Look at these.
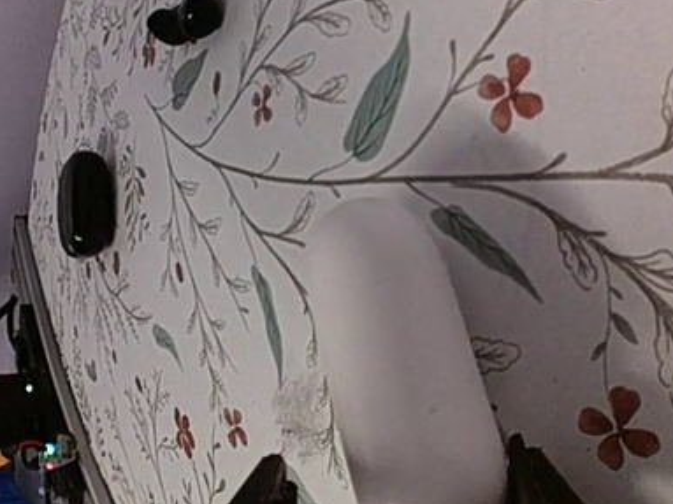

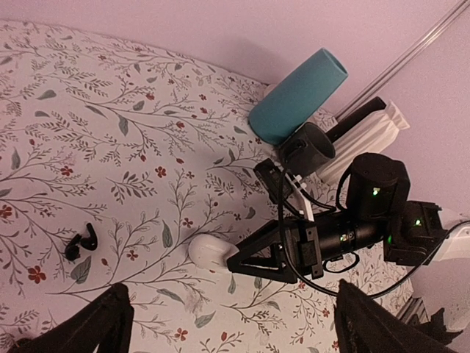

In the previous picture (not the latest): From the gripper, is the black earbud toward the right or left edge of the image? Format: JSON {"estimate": "left"}
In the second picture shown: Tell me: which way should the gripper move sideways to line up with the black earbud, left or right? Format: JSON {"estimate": "left"}
